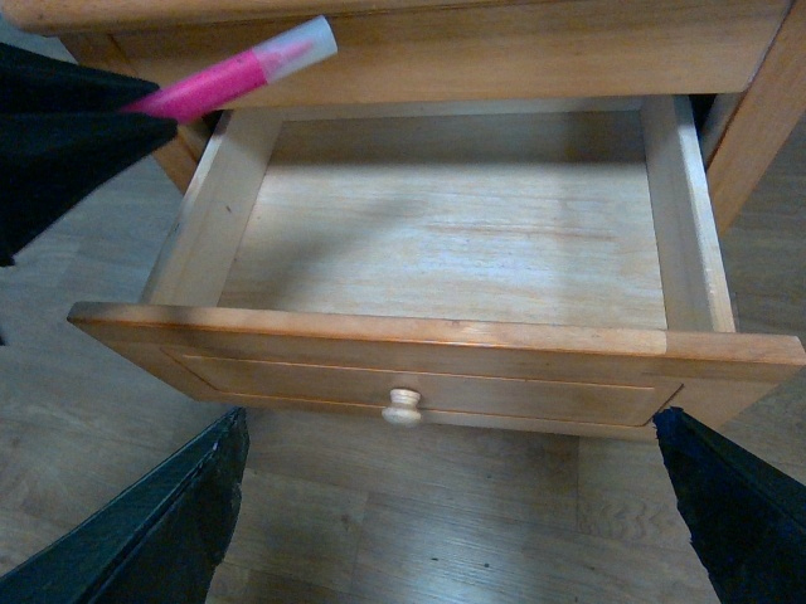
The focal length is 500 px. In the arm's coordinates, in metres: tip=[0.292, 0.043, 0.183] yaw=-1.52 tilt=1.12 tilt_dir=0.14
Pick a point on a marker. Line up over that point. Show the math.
Marker: pixel (239, 76)
Where the gripper would land: (493, 596)
Offset right in the picture ≈ -0.076 m
Offset up in the picture ≈ 0.150 m
Picture right, in the arm's axes = (cos(yaw), sin(yaw)) = (cos(-1.52), sin(-1.52)) = (0.051, -0.999)
Picture up, in the arm's axes = (-sin(yaw), cos(yaw)) = (0.999, 0.051)
Move = offset right × picture right + offset up × picture up = -0.076 × (0.051, -0.999) + 0.150 × (0.999, 0.051) = (0.146, 0.084) m
Goal = tip + move = (0.292, 0.043) + (0.146, 0.084) = (0.438, 0.127) m
Length of the move = √(0.146² + 0.084²) = 0.168 m
Lined up to begin with (within 0.02 m)? 0.168 ≥ 0.02, so no
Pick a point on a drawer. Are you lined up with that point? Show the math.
Drawer: pixel (427, 337)
Where the gripper would land: (493, 596)
Offset right in the picture ≈ -0.016 m
Offset up in the picture ≈ 0.083 m
Picture right, in the arm's axes = (cos(yaw), sin(yaw)) = (cos(-1.52), sin(-1.52)) = (0.051, -0.999)
Picture up, in the arm's axes = (-sin(yaw), cos(yaw)) = (0.999, 0.051)
Move = offset right × picture right + offset up × picture up = -0.016 × (0.051, -0.999) + 0.083 × (0.999, 0.051) = (0.082, 0.020) m
Goal = tip + move = (0.292, 0.043) + (0.082, 0.020) = (0.374, 0.063) m
Length of the move = √(0.082² + 0.020²) = 0.084 m
Lined up (within 0.02 m)? 0.084 ≥ 0.02, so no
